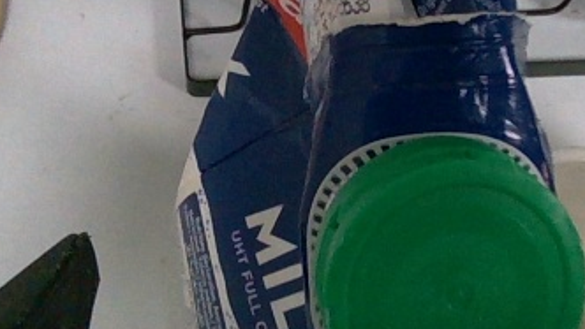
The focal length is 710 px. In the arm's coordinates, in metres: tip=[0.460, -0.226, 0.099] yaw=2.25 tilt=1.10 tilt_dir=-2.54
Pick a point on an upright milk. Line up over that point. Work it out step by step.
Upright milk: at (363, 243)
Spot straight below the gripper: (371, 241)
Gap right in the picture ~ -0.008 m
Gap up in the picture ~ -0.012 m
Picture right, in the arm's axes = (cos(yaw), sin(yaw)) = (cos(2.25), sin(2.25)) = (-0.628, 0.778)
Picture up, in the arm's axes = (-sin(yaw), cos(yaw)) = (-0.778, -0.628)
Move = gap right * picture right + gap up * picture up = -0.008 * (-0.628, 0.778) + (-0.012) * (-0.778, -0.628) = (0.014, 0.001) m
Goal = tip + move = (0.460, -0.226) + (0.014, 0.001) = (0.474, -0.225) m
Distance to move = sqrt(0.014**2 + 0.001**2) = 0.014 m
Lined up before moving (within 0.02 m)? 0.014 < 0.02, so yes
